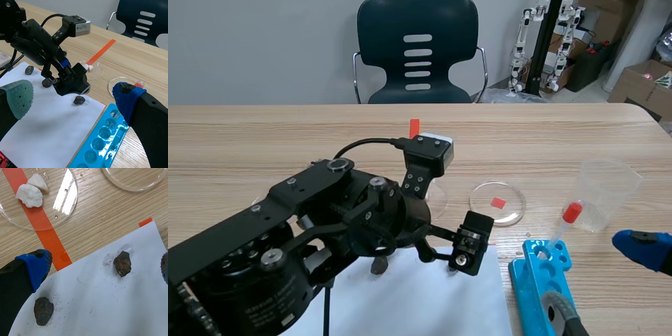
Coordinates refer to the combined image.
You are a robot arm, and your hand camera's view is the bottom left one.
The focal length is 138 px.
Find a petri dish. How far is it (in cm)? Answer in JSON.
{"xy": [61, 206], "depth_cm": 16.1}
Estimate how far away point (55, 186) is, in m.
0.160
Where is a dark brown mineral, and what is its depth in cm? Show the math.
Location: (122, 263)
Opposite edges: (120, 253), (124, 276)
Apparent size = √((124 - 120)² + (276 - 253)²) = 23 px
Physical size ≈ 2.7 cm
Distance = focal length · physical size / apparent size = 138 · 2.7 / 23 = 16.2 cm
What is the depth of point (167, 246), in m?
0.179
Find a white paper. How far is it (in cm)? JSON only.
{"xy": [117, 308], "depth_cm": 17.1}
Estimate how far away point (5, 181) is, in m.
0.153
